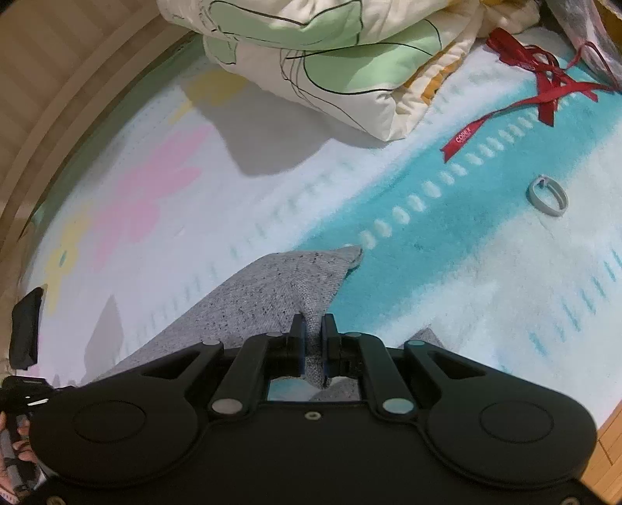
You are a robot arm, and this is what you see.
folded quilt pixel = (331, 58)
